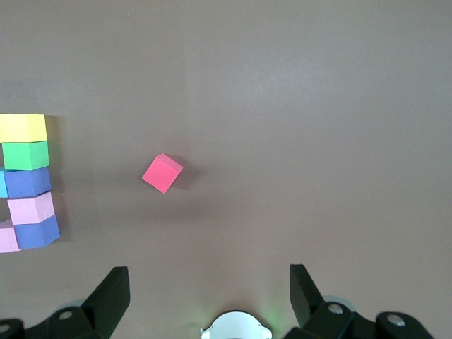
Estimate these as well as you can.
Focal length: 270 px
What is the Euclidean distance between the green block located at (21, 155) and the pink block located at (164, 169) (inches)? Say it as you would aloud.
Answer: Twelve inches
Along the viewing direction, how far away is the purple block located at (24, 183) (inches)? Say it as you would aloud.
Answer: Twenty-four inches
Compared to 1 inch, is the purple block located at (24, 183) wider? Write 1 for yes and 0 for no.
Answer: 1
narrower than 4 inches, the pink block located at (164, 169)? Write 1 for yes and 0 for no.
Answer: 1
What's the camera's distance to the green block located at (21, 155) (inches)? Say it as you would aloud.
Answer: Twenty-three inches
